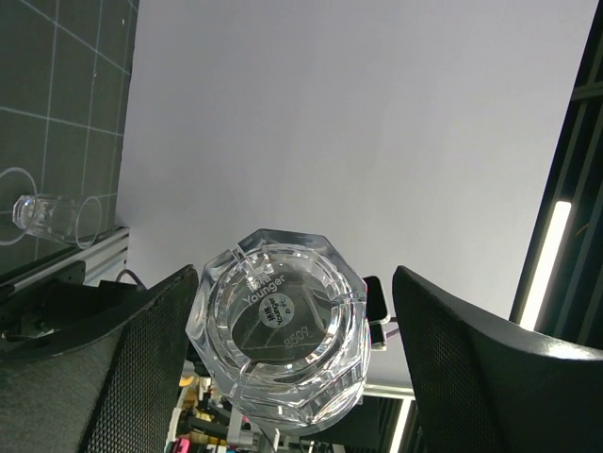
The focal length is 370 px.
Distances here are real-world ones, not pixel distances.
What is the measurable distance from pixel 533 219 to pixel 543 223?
1.728 meters

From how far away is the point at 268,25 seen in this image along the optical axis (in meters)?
0.719

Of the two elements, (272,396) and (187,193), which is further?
(187,193)

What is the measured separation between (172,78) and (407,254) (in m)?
0.616

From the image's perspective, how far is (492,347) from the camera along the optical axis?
0.071m

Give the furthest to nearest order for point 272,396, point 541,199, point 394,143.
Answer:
point 541,199 > point 394,143 > point 272,396

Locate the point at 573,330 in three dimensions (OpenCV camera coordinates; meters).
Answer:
(1.502, 0.566, 2.026)

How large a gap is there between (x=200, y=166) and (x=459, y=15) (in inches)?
24.13

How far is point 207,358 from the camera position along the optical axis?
13.1 centimetres

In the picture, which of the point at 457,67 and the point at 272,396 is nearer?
the point at 272,396

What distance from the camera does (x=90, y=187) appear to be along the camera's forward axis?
58.3 centimetres

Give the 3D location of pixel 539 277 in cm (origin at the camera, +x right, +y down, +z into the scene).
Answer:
(138.8, 28.9, 214.4)

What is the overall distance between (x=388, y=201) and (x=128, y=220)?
555mm

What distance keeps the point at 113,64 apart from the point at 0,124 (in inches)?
10.81

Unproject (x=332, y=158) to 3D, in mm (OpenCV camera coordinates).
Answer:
(63, -148, 780)

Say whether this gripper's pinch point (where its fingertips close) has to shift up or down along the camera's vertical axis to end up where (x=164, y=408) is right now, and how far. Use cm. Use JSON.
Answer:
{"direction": "down", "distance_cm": 3.3}

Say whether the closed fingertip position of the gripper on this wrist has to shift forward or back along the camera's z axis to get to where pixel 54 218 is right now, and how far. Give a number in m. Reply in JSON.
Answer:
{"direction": "forward", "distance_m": 0.268}

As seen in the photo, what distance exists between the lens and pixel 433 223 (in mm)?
830

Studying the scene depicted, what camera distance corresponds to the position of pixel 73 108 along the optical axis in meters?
0.493

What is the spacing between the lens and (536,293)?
2.154 metres

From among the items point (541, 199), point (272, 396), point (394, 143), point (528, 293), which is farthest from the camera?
point (528, 293)

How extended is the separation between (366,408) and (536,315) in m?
1.621

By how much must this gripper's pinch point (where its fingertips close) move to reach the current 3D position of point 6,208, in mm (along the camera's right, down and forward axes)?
(-316, -40, 245)

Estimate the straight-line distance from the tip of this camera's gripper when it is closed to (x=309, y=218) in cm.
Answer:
65.3

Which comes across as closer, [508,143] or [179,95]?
[179,95]

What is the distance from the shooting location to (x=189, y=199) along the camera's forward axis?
2.527 feet

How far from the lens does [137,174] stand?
745 millimetres
